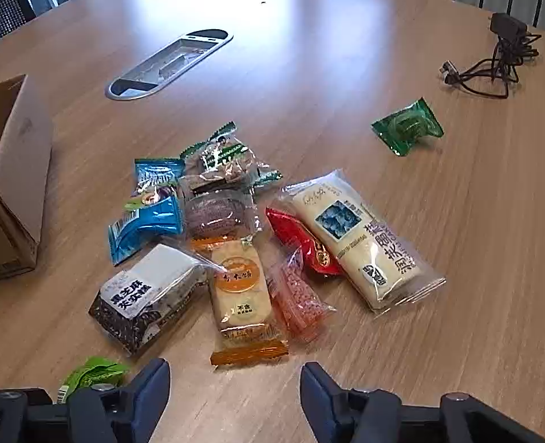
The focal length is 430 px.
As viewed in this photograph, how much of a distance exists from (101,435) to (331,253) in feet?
0.837

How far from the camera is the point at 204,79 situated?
53.2 cm

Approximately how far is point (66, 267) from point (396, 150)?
0.326 meters

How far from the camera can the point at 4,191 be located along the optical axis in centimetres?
27.4

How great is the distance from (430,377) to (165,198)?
24.6 cm

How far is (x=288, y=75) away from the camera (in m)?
0.534

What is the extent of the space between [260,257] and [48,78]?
502mm

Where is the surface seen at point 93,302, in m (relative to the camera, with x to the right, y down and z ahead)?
(-0.130, 0.057, 0.287)

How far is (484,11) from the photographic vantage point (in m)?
0.796

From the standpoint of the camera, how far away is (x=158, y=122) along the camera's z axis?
466 millimetres

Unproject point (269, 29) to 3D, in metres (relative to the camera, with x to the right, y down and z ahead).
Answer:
(0.000, -0.315, 0.654)

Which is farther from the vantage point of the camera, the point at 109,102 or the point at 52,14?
the point at 52,14

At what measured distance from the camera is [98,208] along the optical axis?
0.369 metres

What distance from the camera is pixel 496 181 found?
1.280ft

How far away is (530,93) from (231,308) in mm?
548

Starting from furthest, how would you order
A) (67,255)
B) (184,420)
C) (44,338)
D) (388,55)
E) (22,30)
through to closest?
(22,30), (388,55), (67,255), (44,338), (184,420)

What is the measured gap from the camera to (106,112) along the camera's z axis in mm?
491

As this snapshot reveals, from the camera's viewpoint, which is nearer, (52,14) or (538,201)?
(538,201)

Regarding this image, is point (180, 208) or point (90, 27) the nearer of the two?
point (180, 208)

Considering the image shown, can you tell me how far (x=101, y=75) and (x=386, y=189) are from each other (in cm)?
44.3

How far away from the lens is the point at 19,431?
0.210 ft

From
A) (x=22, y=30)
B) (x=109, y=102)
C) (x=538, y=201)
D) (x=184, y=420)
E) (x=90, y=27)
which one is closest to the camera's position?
(x=184, y=420)

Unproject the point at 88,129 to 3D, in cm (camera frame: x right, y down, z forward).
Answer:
(-21.4, -11.3, 46.6)
